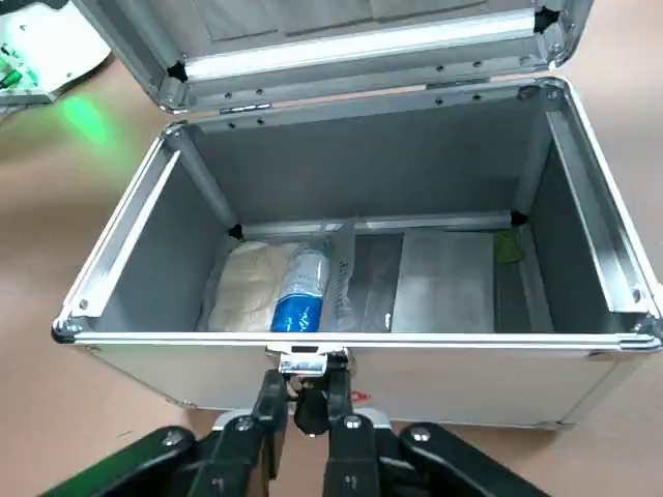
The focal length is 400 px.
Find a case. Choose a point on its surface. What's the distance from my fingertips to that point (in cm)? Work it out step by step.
Where the fingertips would meet: at (310, 390), depth: about 15.6 cm
Case: at (440, 144), depth: about 25.9 cm
Ahead = object depth - fingertip depth = 25.9 - 15.6 = 10.3 cm
Right of the fingertips: about 7.8 cm
Down from the fingertips: about -12.3 cm
Total distance = sqrt(ahead^2 + right^2 + down^2) = sqrt(10.3^2 + 7.8^2 + (-12.3)^2) = 17.8 cm
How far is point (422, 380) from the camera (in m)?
0.173
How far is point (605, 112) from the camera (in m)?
0.359
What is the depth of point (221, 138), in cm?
27.4
